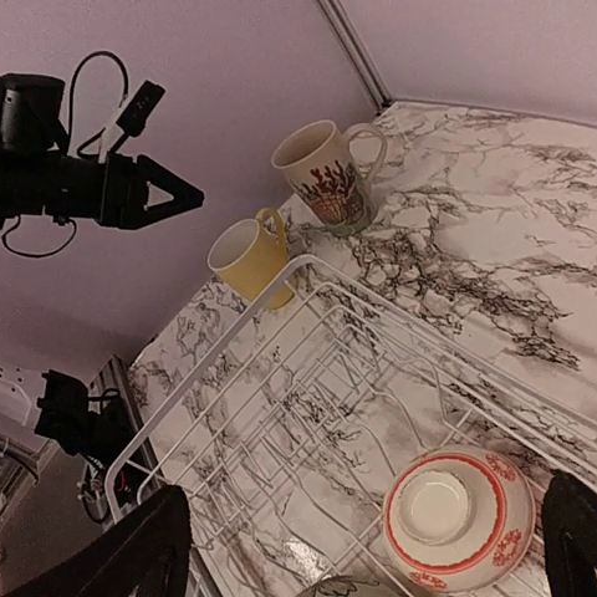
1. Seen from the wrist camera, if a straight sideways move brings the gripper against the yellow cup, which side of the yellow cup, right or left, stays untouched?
Left
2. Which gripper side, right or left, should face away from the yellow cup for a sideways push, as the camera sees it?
Right
